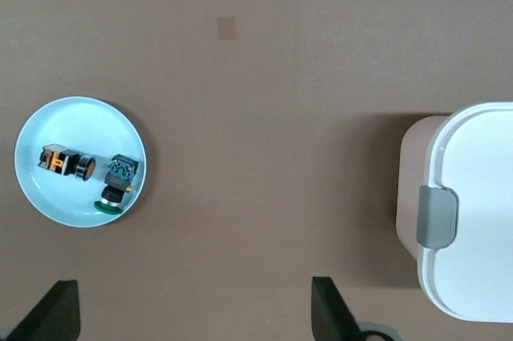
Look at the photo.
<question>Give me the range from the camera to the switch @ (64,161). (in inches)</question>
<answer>20.8 in</answer>
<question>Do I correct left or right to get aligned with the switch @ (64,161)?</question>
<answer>left</answer>
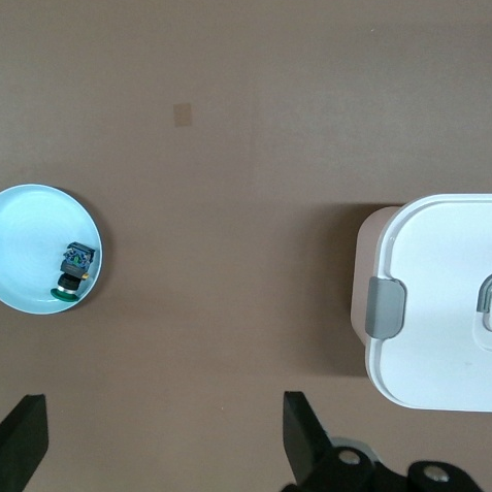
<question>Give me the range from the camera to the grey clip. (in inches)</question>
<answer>16.4 in</answer>
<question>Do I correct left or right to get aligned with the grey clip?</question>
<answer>right</answer>
